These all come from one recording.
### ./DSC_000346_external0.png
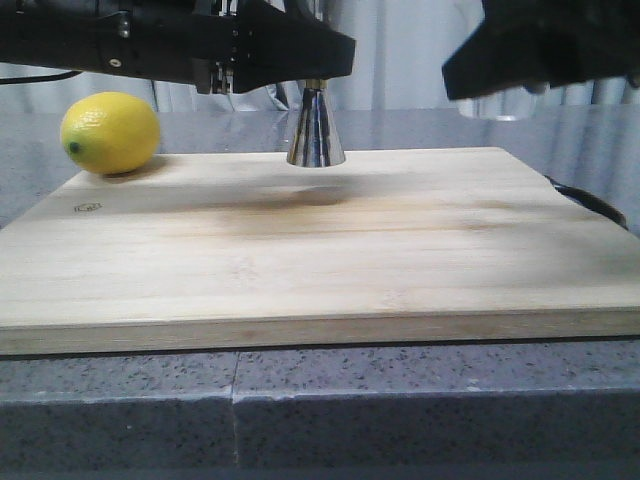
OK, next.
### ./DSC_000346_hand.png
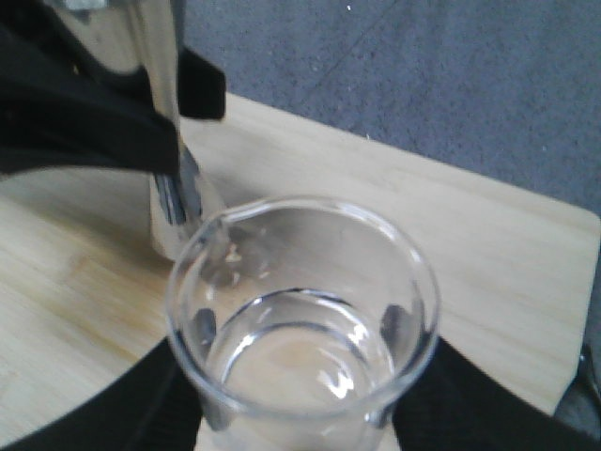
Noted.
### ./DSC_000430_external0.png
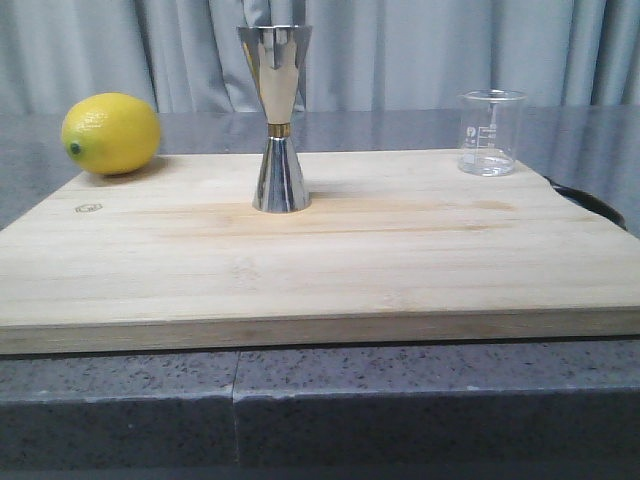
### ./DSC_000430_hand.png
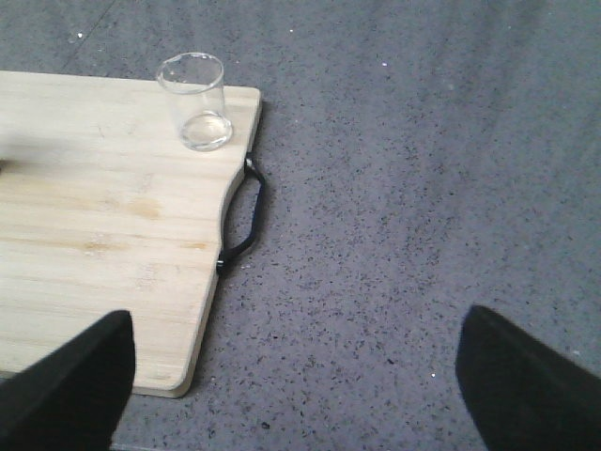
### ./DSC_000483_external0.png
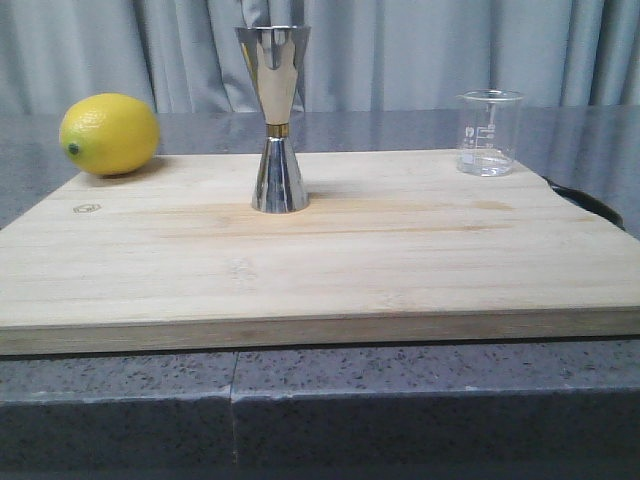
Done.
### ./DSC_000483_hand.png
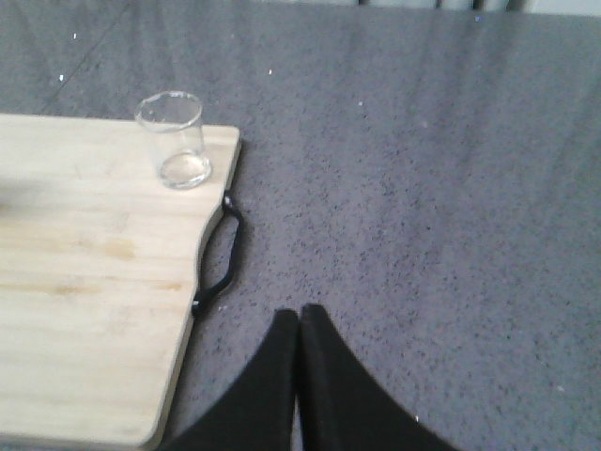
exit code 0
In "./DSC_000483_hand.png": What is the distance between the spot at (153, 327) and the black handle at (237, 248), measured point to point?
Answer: Going straight from the spot at (153, 327) to the black handle at (237, 248) covers 3.3 inches.
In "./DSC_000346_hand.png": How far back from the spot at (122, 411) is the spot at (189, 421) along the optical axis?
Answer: The depth offset of the spot at (189, 421) relative to the spot at (122, 411) is 0.8 inches.
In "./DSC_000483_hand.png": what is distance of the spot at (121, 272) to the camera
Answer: From the lens, the spot at (121, 272) is about 12.3 inches away.
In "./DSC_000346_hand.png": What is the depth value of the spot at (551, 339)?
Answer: Seen from the camera, the spot at (551, 339) lies at a depth of 8.2 inches.
